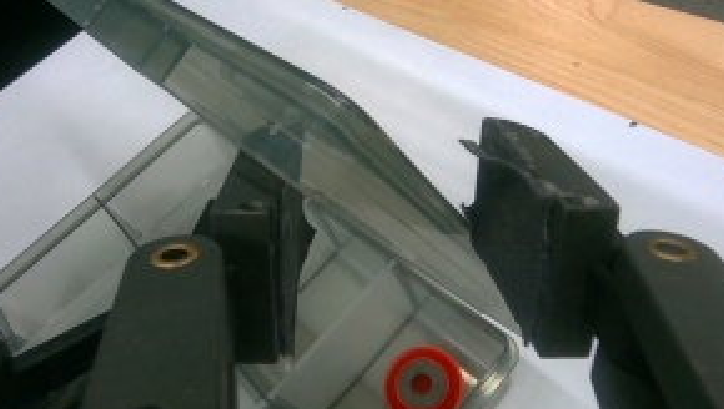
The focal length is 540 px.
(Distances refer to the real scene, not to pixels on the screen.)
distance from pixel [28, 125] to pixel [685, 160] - 0.409 m
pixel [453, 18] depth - 0.356 m
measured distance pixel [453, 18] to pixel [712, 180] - 0.194 m
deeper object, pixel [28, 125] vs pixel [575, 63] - pixel [28, 125]
